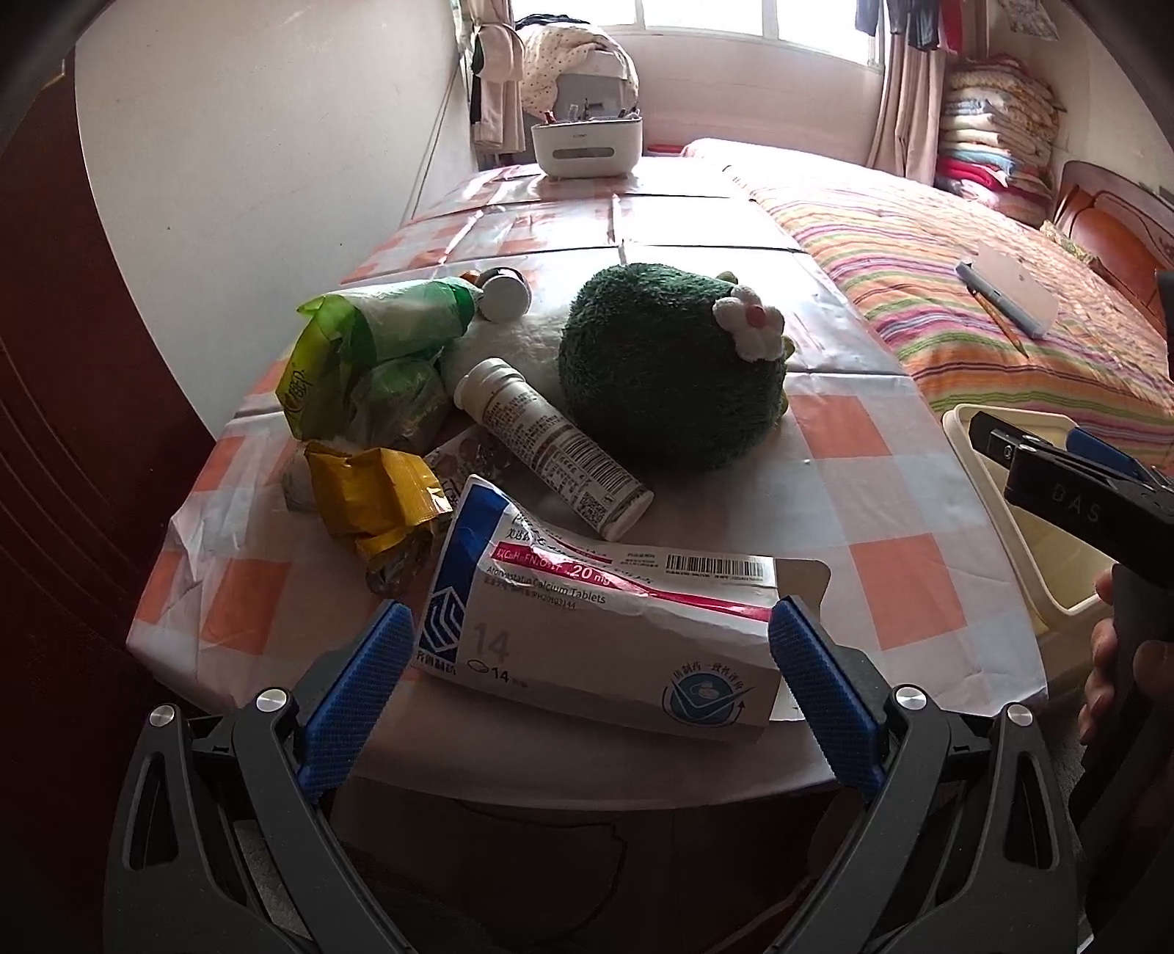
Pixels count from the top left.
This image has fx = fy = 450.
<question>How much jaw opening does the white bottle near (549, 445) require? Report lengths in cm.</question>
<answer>In reality, the white bottle near (549, 445) is 2.7 cm wide.</answer>
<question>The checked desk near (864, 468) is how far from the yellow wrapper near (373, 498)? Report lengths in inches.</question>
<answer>A string stretched from the yellow wrapper near (373, 498) to the checked desk near (864, 468) would measure 9.9 in.</answer>
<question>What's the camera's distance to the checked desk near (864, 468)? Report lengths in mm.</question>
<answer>The depth of the checked desk near (864, 468) is 221 mm.</answer>
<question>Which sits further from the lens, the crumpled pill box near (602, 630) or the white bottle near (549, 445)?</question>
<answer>Between the white bottle near (549, 445) and the crumpled pill box near (602, 630), the one lying at greater depth is the white bottle.</answer>
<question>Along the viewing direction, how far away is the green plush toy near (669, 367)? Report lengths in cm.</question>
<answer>The green plush toy near (669, 367) sits 17.1 cm from the camera.</answer>
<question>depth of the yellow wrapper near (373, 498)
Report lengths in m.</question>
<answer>The camera is separated from the yellow wrapper near (373, 498) by 0.180 m.</answer>
